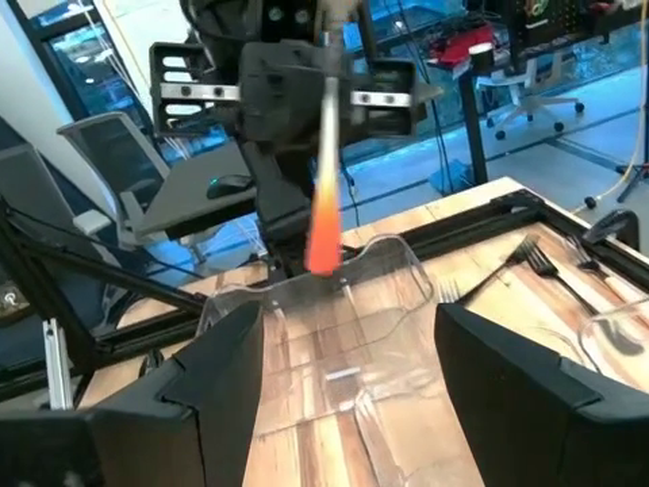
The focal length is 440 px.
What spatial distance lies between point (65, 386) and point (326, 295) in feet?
1.291

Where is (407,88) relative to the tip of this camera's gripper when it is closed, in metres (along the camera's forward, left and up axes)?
(0.214, -0.052, 0.133)

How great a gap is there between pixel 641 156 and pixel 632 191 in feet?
0.846

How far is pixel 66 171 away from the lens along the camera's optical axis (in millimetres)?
3157

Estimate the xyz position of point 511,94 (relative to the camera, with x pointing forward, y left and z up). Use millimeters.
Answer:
(3399, -1454, 1160)

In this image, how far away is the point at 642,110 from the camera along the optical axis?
2252 mm

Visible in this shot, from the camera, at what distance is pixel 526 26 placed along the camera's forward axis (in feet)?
6.396

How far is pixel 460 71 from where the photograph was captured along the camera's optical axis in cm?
226.9

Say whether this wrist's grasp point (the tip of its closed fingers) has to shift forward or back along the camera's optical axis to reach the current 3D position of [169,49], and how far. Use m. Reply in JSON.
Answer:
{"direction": "forward", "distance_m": 0.170}

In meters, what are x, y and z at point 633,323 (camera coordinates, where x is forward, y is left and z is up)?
(0.446, -0.315, -0.082)

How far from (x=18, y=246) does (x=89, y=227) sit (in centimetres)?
112.7

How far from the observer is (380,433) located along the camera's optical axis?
16.68 inches

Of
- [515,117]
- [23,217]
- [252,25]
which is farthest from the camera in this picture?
[515,117]

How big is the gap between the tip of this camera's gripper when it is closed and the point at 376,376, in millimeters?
405

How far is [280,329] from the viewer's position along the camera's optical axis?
0.619 m

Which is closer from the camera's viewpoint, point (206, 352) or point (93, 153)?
point (206, 352)

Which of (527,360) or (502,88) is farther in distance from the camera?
(502,88)

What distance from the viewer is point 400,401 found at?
1.477 feet

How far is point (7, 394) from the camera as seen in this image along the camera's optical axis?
68.3 centimetres

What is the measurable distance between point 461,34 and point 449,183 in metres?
0.876

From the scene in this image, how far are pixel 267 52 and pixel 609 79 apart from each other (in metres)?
4.198

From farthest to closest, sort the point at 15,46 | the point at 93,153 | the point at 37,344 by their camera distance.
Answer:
the point at 15,46 → the point at 93,153 → the point at 37,344

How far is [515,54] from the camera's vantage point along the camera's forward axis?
2.056 m

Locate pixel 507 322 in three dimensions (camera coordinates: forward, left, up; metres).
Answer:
(0.501, -0.209, -0.090)

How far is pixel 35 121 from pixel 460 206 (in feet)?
10.722

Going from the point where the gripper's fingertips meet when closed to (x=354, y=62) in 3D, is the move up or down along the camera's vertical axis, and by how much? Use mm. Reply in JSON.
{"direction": "up", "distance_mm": 146}

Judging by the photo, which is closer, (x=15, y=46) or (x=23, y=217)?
(x=23, y=217)
